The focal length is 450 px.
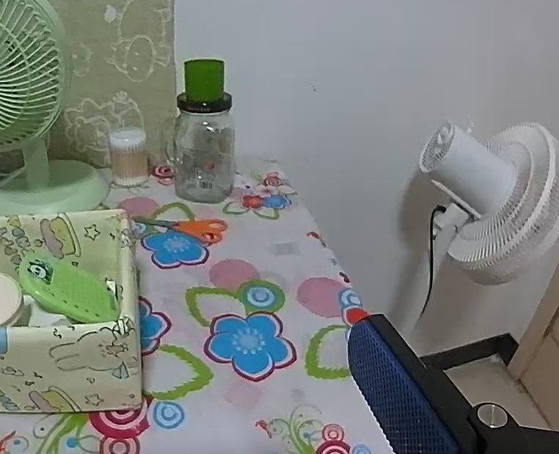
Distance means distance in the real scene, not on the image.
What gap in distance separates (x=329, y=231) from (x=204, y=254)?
419mm

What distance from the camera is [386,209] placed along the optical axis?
0.90 m

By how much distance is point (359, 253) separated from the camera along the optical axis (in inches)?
36.85

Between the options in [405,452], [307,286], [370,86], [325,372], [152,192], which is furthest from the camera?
[370,86]

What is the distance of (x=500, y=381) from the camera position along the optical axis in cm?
129.9

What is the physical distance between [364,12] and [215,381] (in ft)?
2.00

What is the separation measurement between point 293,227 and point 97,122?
350mm

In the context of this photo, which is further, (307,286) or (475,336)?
(475,336)

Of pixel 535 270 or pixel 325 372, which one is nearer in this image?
pixel 325 372

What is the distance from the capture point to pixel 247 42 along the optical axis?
0.66 metres

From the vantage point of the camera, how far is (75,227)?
377 millimetres

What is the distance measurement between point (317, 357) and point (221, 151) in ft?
1.01

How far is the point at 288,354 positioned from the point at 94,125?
1.577 feet

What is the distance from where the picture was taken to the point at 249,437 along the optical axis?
313 mm

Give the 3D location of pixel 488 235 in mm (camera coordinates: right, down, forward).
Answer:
(354, 19, 700)

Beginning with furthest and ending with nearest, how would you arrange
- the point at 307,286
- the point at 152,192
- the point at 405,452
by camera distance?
the point at 152,192
the point at 307,286
the point at 405,452

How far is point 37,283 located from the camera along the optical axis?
309mm

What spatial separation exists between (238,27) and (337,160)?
296 mm

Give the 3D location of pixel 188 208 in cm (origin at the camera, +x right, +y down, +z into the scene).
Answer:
(-12.2, -2.4, 59.4)

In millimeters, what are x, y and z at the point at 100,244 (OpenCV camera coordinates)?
(-162, 18, 390)

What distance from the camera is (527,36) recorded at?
0.80 meters

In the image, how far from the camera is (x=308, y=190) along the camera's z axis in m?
0.82

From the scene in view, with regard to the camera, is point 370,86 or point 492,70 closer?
point 370,86
